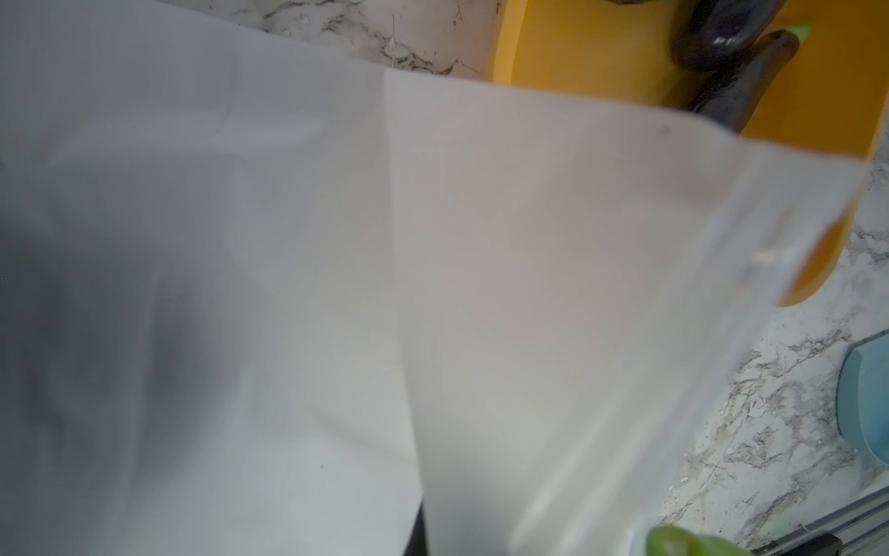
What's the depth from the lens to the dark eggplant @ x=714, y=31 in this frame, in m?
0.198 m
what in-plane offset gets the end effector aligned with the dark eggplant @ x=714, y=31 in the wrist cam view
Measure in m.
0.169 m right; 0.133 m up
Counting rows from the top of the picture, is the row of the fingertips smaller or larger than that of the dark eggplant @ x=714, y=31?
larger
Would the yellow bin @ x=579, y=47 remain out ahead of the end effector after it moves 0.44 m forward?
no
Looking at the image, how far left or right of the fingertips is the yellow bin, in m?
0.085 m right
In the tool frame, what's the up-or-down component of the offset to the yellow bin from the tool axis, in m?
0.125 m up
